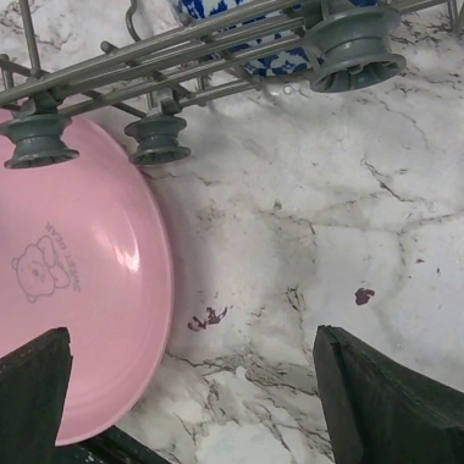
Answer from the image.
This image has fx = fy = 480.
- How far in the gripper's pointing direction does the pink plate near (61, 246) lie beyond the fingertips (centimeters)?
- I'd say 11.9 cm.
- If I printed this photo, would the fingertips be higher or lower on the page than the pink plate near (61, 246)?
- In the photo, the fingertips appear lower than the pink plate near (61, 246).
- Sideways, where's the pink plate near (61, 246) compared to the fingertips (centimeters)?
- 8.5 cm left, more or less.
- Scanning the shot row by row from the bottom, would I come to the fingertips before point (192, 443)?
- No.
